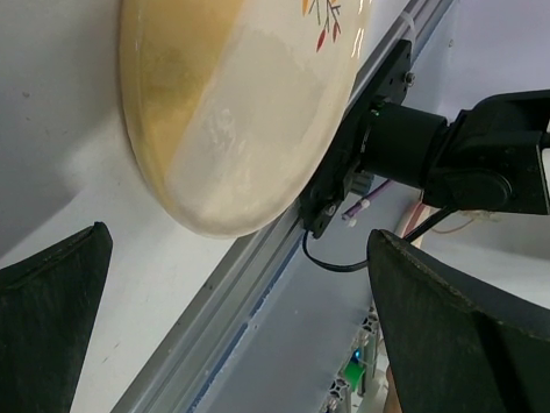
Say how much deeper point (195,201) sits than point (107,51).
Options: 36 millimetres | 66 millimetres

66 millimetres

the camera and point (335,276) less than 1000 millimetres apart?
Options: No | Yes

Yes

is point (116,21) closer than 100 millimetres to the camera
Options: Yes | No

No

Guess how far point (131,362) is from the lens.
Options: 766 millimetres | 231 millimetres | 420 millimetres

231 millimetres

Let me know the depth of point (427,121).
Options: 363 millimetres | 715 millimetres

363 millimetres

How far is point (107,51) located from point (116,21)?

11 millimetres.

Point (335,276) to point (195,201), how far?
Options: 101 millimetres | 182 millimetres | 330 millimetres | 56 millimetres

330 millimetres

